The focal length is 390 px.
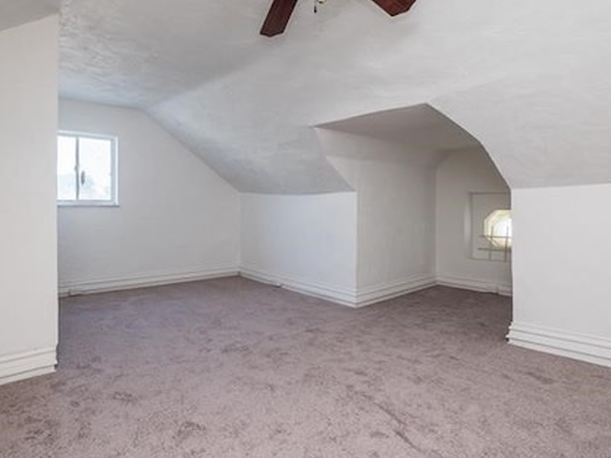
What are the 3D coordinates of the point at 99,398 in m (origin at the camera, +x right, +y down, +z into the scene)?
(-1.11, 0.90, 2.04)

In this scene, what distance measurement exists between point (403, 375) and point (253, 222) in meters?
3.44

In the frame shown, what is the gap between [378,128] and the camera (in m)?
3.63

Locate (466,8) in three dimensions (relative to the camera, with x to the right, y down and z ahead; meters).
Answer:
(0.81, -1.14, 1.98)

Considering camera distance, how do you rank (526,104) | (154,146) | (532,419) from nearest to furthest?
1. (532,419)
2. (526,104)
3. (154,146)

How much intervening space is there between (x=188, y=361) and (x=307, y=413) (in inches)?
38.2

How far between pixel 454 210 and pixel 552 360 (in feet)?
8.50

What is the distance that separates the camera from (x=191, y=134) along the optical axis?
4594 millimetres

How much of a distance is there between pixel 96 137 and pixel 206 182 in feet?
5.04

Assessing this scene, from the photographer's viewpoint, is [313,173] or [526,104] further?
[313,173]

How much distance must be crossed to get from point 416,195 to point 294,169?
163cm

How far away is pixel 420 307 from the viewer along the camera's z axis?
4.01 meters

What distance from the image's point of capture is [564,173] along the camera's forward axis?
274 cm

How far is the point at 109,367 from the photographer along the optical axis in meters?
2.43

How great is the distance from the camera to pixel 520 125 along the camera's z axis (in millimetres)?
2558

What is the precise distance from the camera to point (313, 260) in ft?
14.7

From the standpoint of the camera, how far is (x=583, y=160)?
2590mm

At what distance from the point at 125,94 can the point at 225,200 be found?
6.88 ft

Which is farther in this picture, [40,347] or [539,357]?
[539,357]

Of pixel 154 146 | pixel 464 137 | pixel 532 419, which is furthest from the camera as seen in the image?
pixel 154 146

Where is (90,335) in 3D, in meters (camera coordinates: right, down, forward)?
(-1.71, 0.84, 3.00)

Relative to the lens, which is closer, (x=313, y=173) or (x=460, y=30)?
(x=460, y=30)

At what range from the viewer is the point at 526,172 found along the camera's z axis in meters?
2.87
